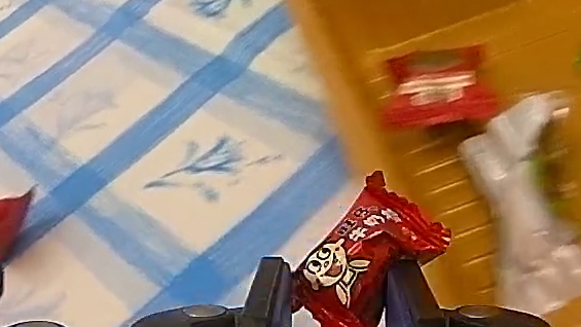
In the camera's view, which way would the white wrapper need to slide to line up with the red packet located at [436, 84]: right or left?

Left

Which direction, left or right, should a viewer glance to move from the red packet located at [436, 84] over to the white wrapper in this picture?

Right

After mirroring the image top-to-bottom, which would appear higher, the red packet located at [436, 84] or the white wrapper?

The white wrapper

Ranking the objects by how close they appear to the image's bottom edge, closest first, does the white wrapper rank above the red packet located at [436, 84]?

Yes

